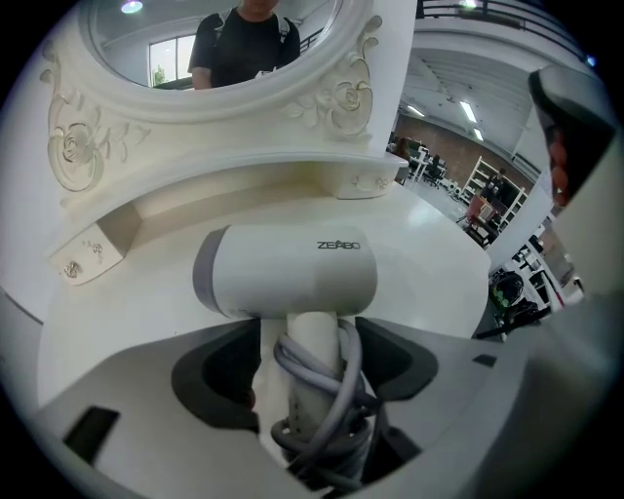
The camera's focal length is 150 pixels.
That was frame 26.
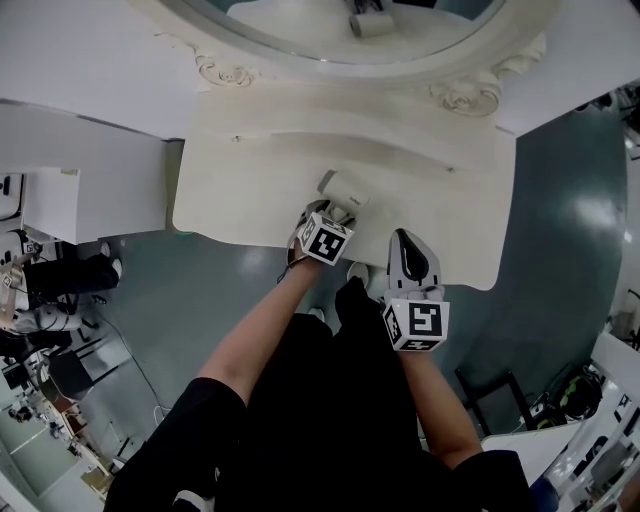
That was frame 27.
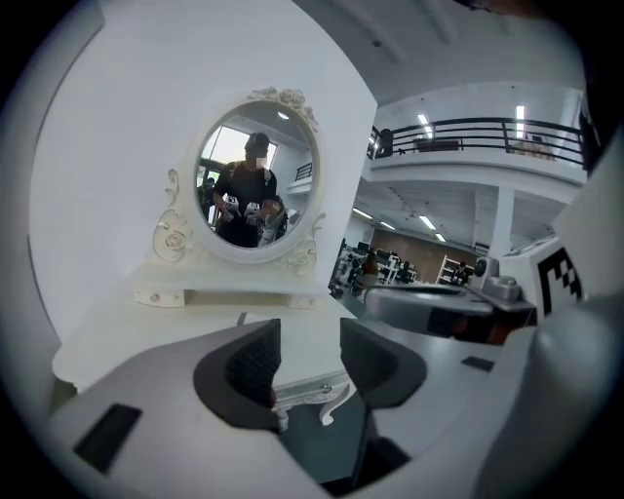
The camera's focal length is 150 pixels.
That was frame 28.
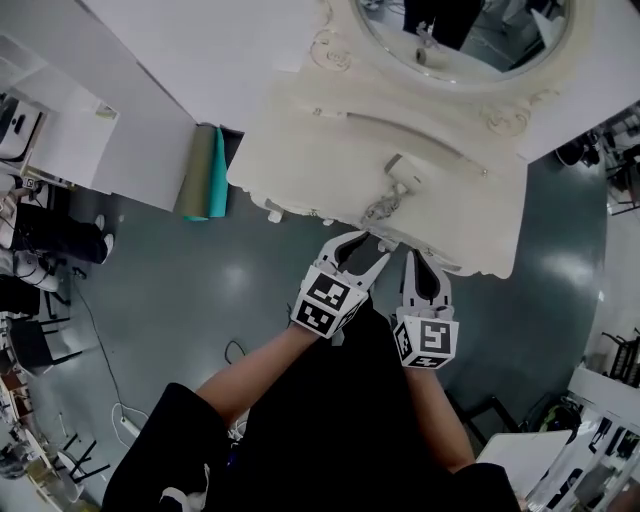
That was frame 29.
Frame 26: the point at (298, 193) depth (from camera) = 0.288 m
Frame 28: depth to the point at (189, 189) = 0.365 m
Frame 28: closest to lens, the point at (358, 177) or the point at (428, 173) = the point at (358, 177)
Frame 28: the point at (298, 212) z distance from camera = 0.614 m
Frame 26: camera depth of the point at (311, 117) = 0.229 m
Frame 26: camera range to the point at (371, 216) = 0.262 m
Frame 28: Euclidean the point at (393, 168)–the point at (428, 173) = 0.698 m
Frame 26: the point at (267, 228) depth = 0.088 m
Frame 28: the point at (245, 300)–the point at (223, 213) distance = 0.339 m
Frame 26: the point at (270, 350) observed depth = 0.107 m
